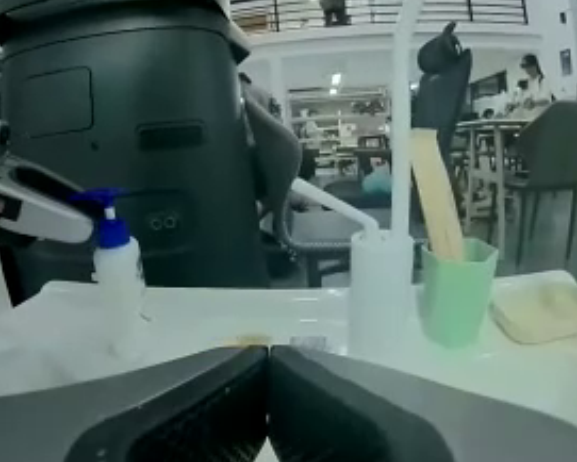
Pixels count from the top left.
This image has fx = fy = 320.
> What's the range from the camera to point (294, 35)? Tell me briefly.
The estimated depth of point (294, 35) from the camera is 5.150 m.
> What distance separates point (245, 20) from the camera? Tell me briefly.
Point (245, 20) appears at a camera distance of 5.321 m.
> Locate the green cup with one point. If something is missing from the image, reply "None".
(454, 290)
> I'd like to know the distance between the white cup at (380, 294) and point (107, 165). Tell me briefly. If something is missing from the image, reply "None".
The actual distance between the white cup at (380, 294) and point (107, 165) is close to 0.530 m.
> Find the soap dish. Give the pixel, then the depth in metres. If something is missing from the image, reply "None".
(543, 311), 0.297 m
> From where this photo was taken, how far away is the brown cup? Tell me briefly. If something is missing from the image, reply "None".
None
